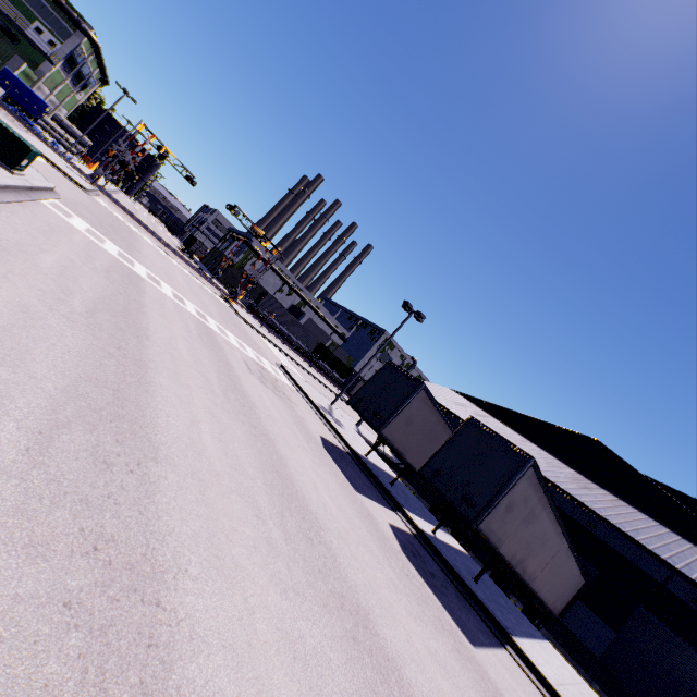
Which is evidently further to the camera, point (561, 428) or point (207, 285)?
point (207, 285)

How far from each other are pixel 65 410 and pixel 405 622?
658cm

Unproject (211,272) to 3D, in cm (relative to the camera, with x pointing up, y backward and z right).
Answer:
(1541, -7094, -2782)

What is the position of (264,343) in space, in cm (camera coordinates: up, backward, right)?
(45, -3183, -771)

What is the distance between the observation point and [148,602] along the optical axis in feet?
10.0

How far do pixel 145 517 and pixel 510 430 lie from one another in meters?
26.6

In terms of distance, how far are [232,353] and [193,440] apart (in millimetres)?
10277

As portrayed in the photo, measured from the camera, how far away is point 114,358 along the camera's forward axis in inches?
258

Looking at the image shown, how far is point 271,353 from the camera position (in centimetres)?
2952

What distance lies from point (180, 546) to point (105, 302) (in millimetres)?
7372

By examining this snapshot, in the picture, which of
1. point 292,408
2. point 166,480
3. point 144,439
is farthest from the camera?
point 292,408

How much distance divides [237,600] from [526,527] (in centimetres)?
1198

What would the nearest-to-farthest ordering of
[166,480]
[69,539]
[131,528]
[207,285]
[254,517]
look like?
1. [69,539]
2. [131,528]
3. [166,480]
4. [254,517]
5. [207,285]

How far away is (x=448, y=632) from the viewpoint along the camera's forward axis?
24.6 ft

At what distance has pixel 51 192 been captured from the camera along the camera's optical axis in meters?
15.7

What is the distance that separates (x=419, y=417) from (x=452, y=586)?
6.21 m

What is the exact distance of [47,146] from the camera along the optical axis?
105 feet

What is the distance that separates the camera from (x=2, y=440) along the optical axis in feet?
10.9

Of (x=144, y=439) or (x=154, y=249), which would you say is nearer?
(x=144, y=439)

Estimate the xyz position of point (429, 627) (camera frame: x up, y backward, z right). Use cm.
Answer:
(-559, -697, 162)

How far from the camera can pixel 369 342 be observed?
76.9 m

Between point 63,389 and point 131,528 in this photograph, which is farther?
point 63,389

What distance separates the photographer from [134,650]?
2654 millimetres
